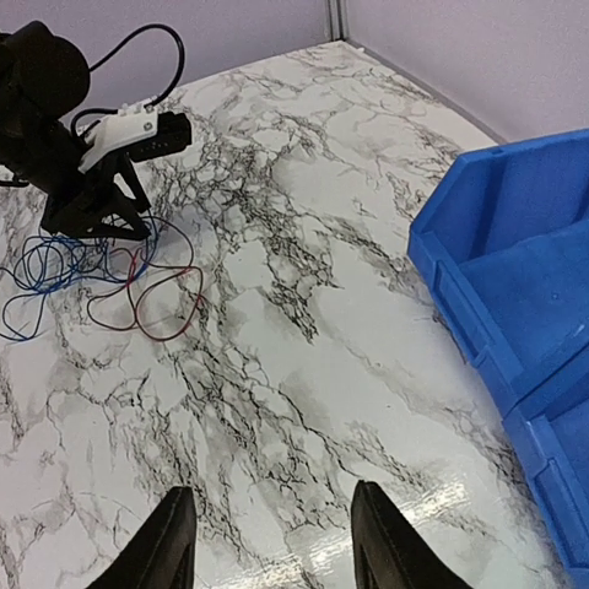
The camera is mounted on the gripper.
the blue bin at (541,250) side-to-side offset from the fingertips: 24.9 cm right
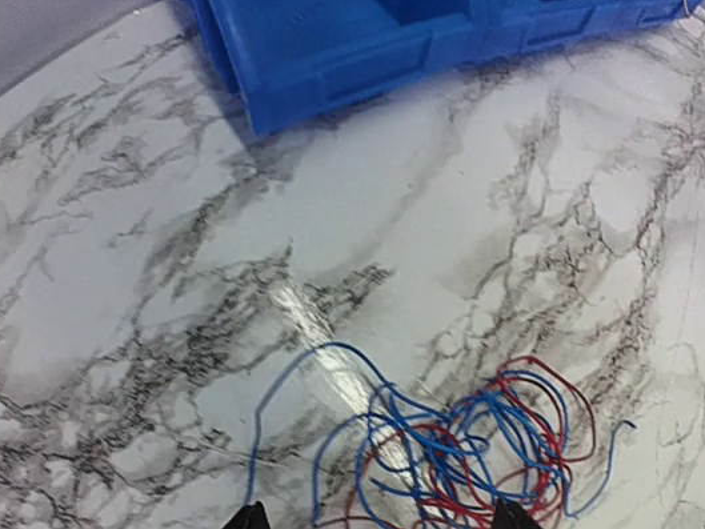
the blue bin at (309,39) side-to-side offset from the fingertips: 4.9 cm left
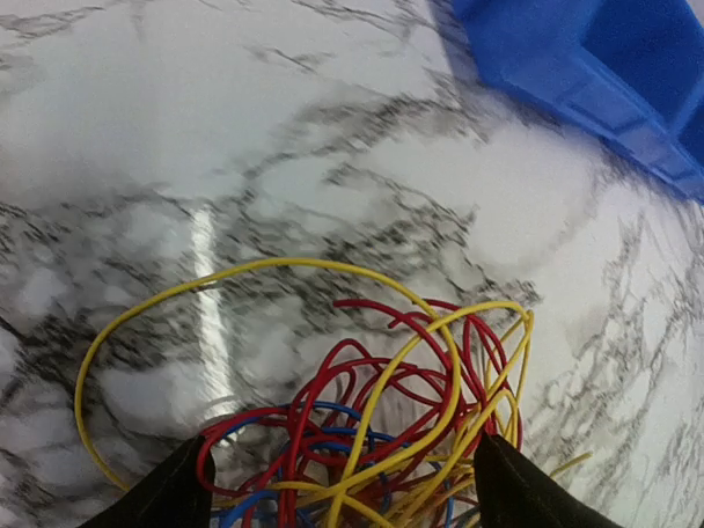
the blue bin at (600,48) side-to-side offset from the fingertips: 19.7 cm right
